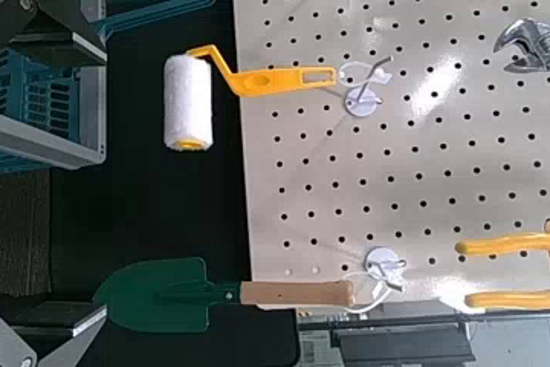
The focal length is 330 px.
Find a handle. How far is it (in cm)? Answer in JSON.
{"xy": [332, 294], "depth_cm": 25.2}
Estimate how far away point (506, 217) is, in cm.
32.8
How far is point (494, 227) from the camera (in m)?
0.328
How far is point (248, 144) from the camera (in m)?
0.374
